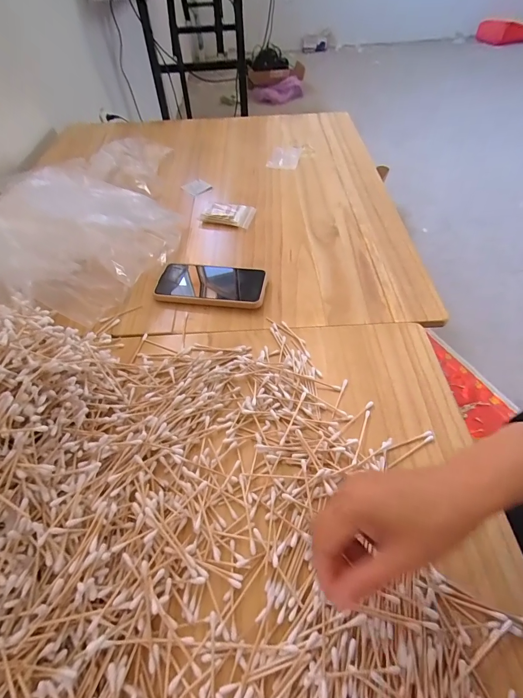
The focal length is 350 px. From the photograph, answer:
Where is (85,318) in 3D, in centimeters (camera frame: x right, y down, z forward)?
(-25.3, -4.4, 50.3)

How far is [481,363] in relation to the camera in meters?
1.093

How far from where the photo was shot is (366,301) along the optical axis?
0.518 m

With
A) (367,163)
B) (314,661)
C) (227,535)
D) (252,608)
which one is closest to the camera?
(314,661)

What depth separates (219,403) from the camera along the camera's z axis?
40.6 cm

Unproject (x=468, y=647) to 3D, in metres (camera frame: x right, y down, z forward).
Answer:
(0.159, 0.230, 0.268)

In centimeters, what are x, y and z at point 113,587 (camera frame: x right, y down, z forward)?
(-12.1, 19.5, 28.5)

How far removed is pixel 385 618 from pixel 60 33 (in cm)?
193.0

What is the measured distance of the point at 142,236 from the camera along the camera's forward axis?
545 millimetres

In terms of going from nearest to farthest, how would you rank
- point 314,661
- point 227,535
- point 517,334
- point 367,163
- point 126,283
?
point 314,661
point 227,535
point 126,283
point 367,163
point 517,334

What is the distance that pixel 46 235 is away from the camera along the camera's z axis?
1.778 feet

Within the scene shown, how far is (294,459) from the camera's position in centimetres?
36.4

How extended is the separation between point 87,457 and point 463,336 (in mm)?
1175

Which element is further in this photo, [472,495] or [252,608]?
[252,608]

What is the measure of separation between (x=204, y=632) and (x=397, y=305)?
445 mm

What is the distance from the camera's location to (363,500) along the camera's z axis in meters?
0.225

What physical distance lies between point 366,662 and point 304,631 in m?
0.049

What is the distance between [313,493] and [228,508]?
8.4 cm

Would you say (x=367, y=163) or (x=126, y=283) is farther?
(x=367, y=163)

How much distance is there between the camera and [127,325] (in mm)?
506

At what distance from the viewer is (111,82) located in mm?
1489

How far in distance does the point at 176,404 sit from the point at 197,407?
0.082 ft
